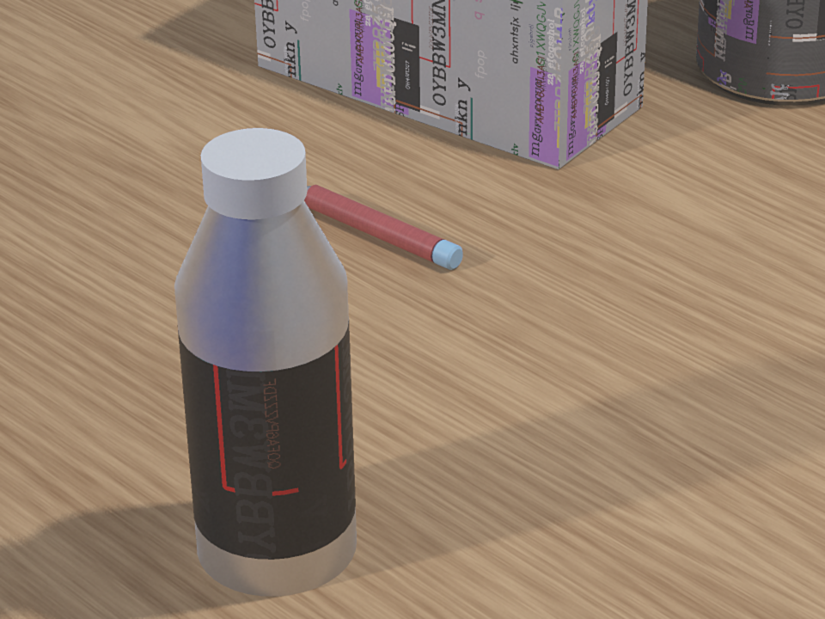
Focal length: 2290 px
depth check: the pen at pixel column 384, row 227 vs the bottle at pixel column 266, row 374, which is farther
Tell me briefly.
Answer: It would be the pen.
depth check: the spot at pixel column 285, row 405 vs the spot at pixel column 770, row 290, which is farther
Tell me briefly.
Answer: It would be the spot at pixel column 770, row 290.
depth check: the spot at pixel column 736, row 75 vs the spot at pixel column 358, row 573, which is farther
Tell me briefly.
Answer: It would be the spot at pixel column 736, row 75.
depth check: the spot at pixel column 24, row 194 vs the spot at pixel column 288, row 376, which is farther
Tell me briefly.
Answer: It would be the spot at pixel column 24, row 194.
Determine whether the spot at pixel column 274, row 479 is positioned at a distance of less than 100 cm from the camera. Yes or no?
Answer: yes
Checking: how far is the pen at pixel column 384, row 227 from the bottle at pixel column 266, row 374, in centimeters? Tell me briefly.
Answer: approx 22.2 cm
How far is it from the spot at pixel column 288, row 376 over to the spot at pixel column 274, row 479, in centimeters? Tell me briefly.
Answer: My estimate is 3.8 cm.
